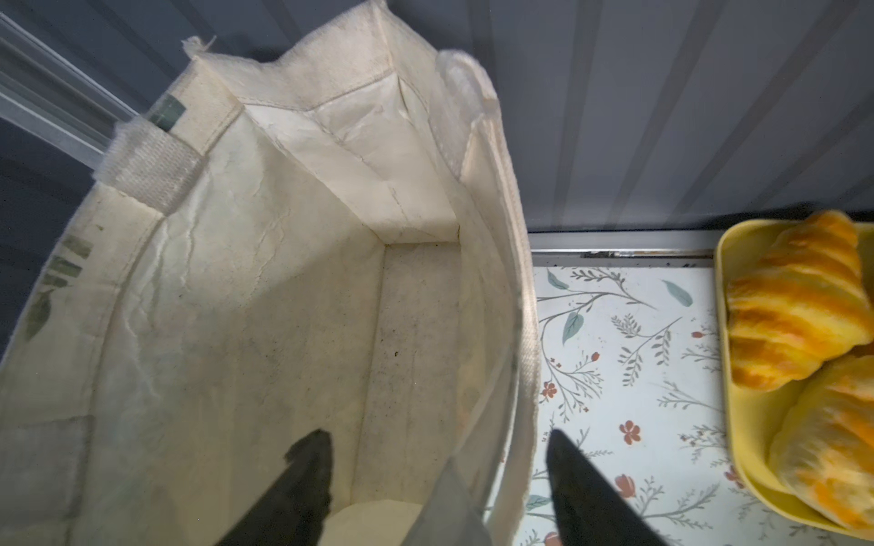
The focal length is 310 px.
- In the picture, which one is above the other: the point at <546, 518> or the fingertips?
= the fingertips
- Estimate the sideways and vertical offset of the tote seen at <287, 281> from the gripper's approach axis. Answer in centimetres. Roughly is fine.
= 12 to the left and 3 down
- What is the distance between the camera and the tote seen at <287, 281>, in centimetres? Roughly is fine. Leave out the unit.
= 26
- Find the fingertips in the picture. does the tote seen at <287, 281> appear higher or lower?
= higher
